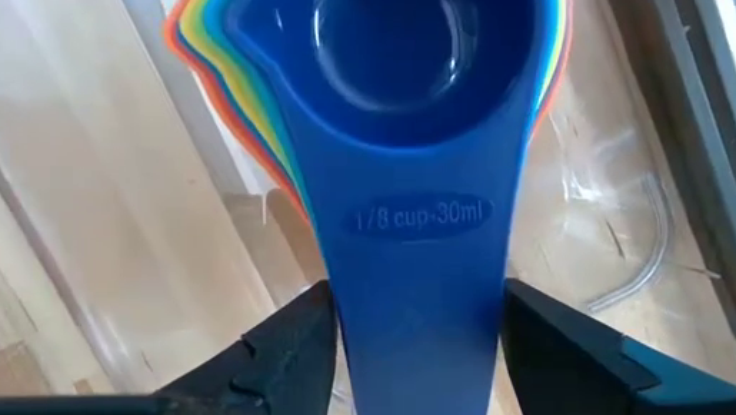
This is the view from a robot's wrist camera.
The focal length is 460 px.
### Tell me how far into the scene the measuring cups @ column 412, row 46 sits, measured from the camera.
3.2 inches

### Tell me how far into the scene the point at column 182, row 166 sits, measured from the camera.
6.3 inches

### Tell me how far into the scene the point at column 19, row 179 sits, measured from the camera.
6.1 inches

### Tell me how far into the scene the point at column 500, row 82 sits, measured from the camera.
3.1 inches

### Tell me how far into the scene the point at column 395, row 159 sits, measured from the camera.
3.2 inches

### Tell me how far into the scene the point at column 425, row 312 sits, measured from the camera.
3.7 inches

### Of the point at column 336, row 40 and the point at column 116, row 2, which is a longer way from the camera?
the point at column 116, row 2

